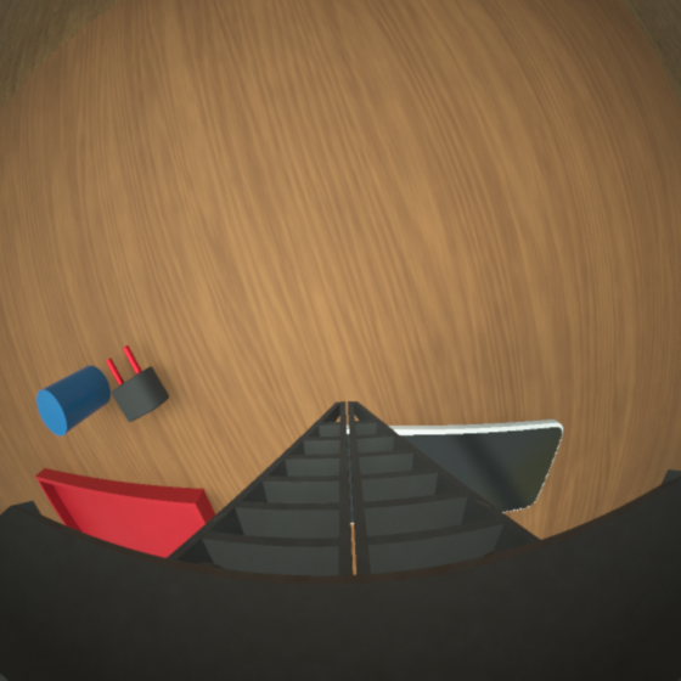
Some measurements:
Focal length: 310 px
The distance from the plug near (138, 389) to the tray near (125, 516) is 16 centimeters.
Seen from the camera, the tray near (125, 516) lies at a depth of 20 centimeters.
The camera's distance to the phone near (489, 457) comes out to 17 centimeters.
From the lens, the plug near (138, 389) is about 15 centimeters away.
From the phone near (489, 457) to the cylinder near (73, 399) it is 26 centimeters.
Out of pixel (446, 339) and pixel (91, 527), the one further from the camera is pixel (91, 527).
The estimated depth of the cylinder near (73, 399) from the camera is 14 centimeters.
